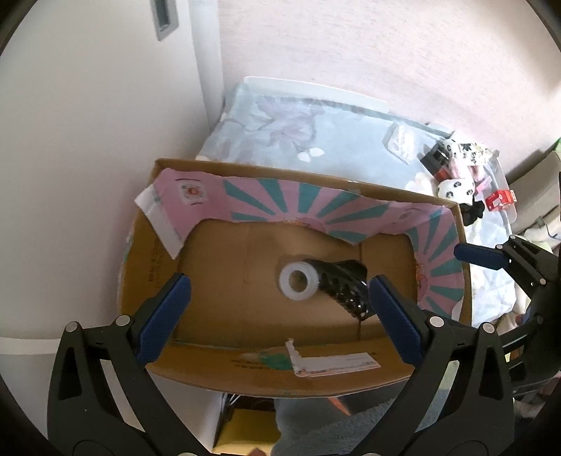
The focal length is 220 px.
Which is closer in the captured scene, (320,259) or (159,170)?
(159,170)

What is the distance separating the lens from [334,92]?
0.975 feet

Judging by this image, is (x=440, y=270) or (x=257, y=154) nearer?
(x=440, y=270)

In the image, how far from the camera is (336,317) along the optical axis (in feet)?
0.720

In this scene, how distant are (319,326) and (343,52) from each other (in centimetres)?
36.4

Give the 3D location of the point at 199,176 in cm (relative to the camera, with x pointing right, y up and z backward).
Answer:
(-7.3, 4.6, -18.1)

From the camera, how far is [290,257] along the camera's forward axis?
243mm

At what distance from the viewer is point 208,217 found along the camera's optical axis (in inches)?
9.61

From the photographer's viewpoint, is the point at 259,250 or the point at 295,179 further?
the point at 259,250

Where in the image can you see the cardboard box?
[281,372]

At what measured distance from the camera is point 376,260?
0.246 m

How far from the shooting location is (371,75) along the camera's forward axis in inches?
9.77

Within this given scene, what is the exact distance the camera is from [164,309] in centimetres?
7.7

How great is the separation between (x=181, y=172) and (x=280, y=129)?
0.186 m

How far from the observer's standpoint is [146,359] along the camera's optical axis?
0.058 metres

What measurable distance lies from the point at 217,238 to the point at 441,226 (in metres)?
0.257

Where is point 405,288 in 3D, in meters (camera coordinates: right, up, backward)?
(0.160, -0.077, -0.234)

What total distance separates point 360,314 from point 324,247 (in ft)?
0.290
